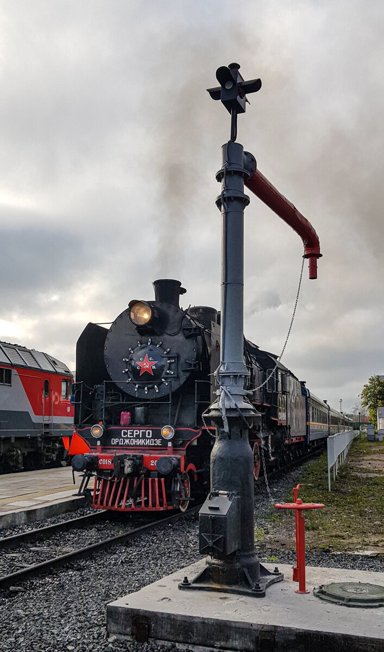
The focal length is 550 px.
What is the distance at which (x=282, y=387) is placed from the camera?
52.5 feet

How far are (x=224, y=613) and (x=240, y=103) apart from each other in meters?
4.29

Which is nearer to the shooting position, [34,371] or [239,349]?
[239,349]

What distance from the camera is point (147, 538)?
7.69 meters

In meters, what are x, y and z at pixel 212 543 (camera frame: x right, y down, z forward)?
(0.16, 1.70, 4.30)

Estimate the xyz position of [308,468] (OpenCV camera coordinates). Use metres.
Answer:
(3.92, 4.79, 18.52)

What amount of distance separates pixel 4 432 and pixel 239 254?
13591 mm

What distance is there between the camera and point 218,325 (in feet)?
35.5

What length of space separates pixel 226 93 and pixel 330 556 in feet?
17.6

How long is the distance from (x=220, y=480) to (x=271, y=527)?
420cm

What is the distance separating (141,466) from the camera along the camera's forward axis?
868 centimetres

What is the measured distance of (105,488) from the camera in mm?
8805

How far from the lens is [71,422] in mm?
21484

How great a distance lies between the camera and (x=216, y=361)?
9.97m

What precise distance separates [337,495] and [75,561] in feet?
22.5

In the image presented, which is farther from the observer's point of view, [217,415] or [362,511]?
[362,511]

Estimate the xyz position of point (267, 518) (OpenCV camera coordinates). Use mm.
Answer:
(1244, 3165, 9047)

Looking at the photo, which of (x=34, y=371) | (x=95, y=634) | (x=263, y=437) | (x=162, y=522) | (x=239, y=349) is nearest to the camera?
(x=95, y=634)

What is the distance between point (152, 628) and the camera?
3.92m

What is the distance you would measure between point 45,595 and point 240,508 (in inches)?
88.6

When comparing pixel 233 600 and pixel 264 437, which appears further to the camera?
pixel 264 437

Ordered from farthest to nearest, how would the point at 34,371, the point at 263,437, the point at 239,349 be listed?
1. the point at 34,371
2. the point at 263,437
3. the point at 239,349

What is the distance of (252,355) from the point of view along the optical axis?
13.0 meters
